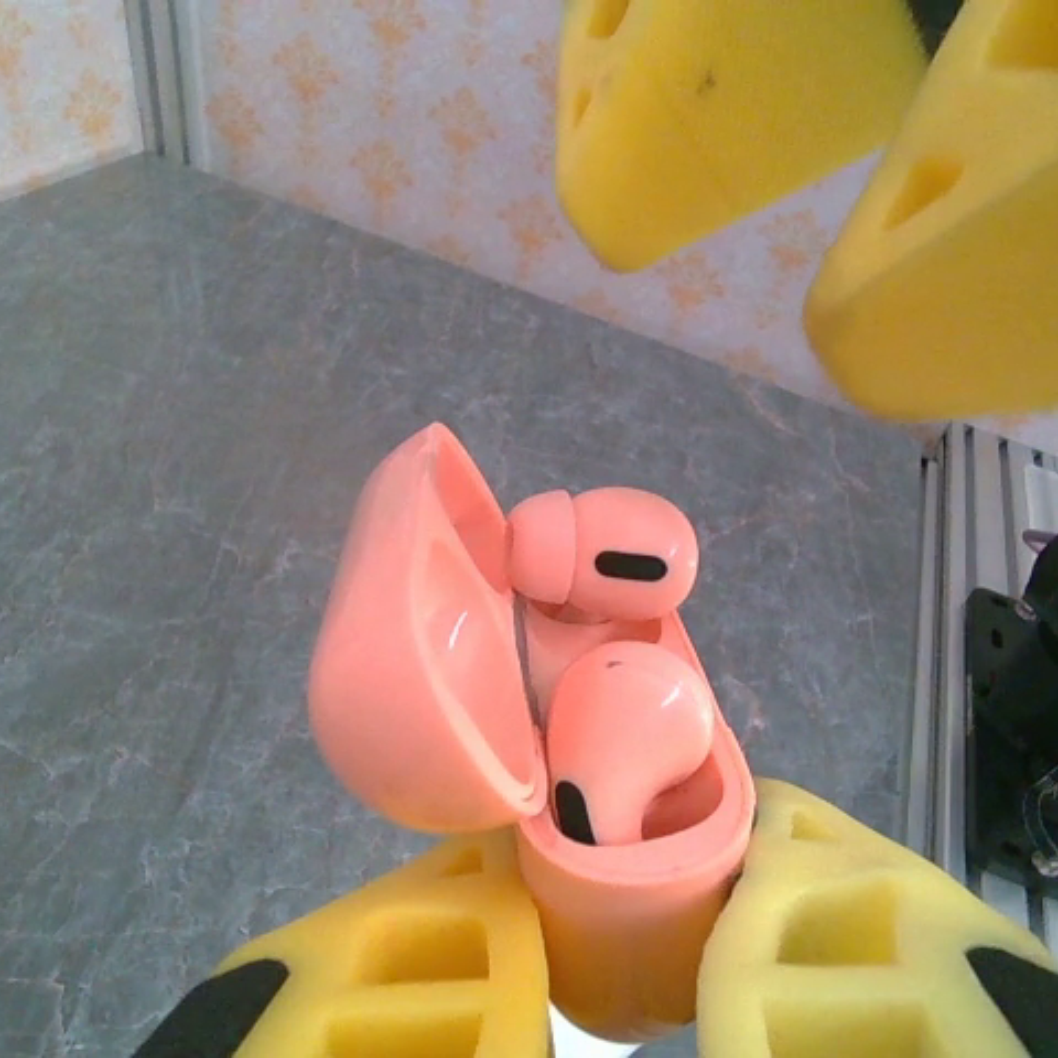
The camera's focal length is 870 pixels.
The true width of the coral-pink earbud at (613, 552) is 1.9 centimetres.
Between the coral-pink earbud at (613, 552) and the coral-pink charging case at (417, 699), the nearer to the camera turns out to be the coral-pink charging case.
The vector from the wallpaper at (25, 78) to the coral-pink charging case at (417, 699) has a length of 78.9 centimetres.
